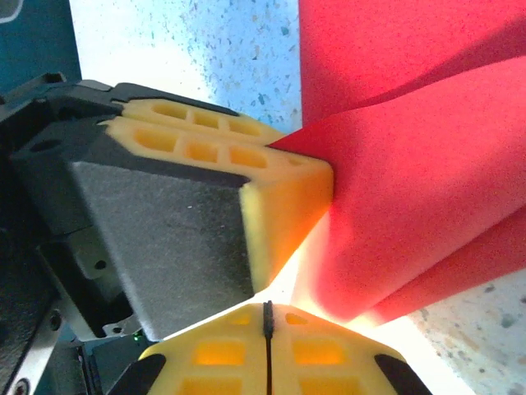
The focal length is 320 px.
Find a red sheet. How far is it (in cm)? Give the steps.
Pixel: (428, 162)
Endpoints: (397, 97), (454, 292)
Apparent span = √((454 - 397)² + (292 - 97)²) = 203 px
Actual span ≈ 4.8 cm
Depth = focal length × actual span / apparent span = 320 × 4.8 / 203 = 7.6 cm
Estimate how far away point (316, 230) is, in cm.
11.1
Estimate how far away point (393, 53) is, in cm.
7.7
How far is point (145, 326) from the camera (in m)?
0.09
